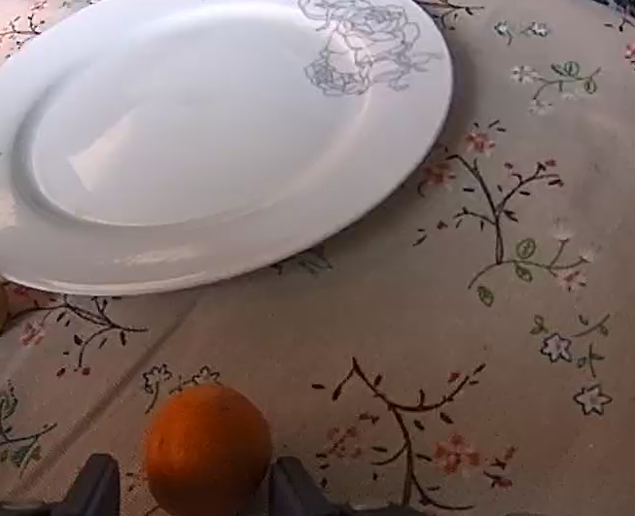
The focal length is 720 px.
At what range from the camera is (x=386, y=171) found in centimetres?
22.6

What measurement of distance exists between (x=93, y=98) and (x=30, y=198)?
6.4 centimetres

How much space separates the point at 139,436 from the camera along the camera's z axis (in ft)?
0.618

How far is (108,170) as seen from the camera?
26.0 centimetres

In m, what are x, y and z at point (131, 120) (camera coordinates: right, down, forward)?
(-0.073, -0.055, 0.279)

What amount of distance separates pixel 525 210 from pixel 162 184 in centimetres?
12.4

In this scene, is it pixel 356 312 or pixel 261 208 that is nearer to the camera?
pixel 356 312

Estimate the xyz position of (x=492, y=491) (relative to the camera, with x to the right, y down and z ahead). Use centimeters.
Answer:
(4.5, 5.6, 16.9)

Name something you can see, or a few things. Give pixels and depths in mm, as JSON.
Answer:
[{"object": "lone orange", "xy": [206, 450], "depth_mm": 138}, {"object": "white plate", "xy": [199, 126], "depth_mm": 270}]

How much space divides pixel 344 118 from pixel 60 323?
12.3cm

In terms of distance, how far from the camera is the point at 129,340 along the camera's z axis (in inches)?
8.27

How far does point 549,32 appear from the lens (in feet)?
0.939

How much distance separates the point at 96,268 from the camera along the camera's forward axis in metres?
0.216

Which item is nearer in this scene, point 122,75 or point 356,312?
point 356,312

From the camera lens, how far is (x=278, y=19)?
1.021 feet

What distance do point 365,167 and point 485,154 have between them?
0.045 metres

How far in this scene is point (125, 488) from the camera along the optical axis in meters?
0.178

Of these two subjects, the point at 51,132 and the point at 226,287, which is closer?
the point at 226,287
